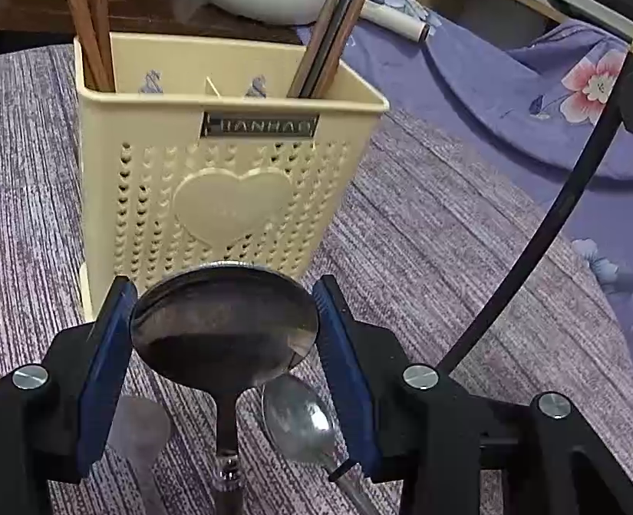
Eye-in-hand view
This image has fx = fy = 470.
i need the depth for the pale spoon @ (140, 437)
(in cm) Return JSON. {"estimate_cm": 21.7}
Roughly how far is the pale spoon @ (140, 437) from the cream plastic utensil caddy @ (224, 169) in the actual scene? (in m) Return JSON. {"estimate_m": 0.142}
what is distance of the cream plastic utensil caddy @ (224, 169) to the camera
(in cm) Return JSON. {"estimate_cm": 19.9}
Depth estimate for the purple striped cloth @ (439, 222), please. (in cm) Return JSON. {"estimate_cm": 45.0}
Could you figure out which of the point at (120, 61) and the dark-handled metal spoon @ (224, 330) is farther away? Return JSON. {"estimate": "point at (120, 61)"}
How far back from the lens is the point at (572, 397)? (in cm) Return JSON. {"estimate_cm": 32.3}
